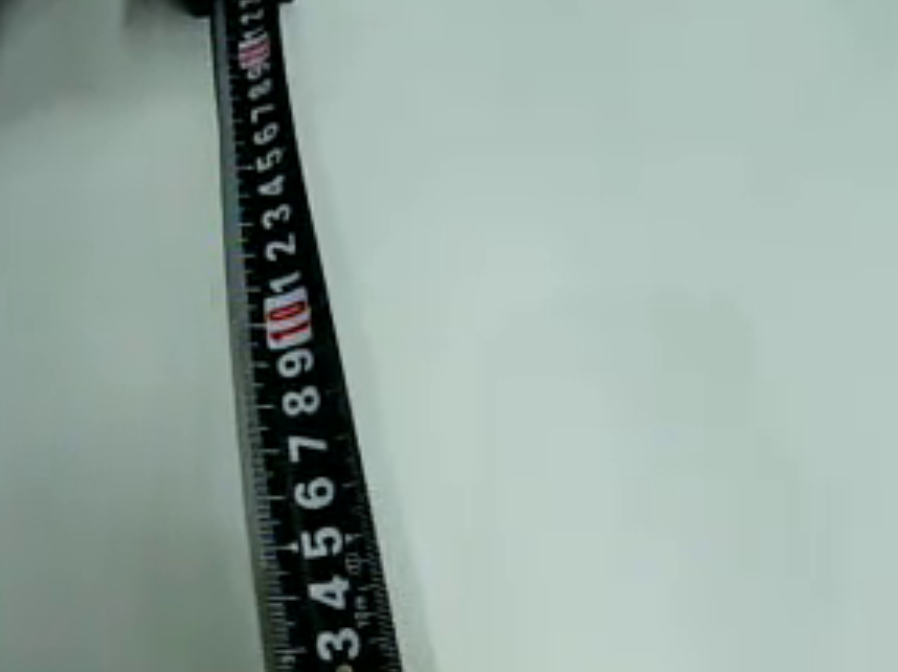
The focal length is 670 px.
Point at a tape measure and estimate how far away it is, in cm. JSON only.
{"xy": [328, 610], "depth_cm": 11.5}
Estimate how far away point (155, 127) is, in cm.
17.4
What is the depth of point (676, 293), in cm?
15.4
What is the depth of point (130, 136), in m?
0.17
